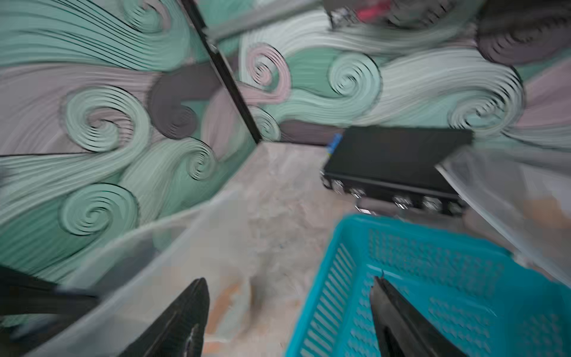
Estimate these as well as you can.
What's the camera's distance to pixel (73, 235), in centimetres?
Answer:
50.0 centimetres
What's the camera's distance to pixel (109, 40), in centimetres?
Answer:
50.5 centimetres
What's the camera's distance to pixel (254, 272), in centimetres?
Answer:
44.5 centimetres
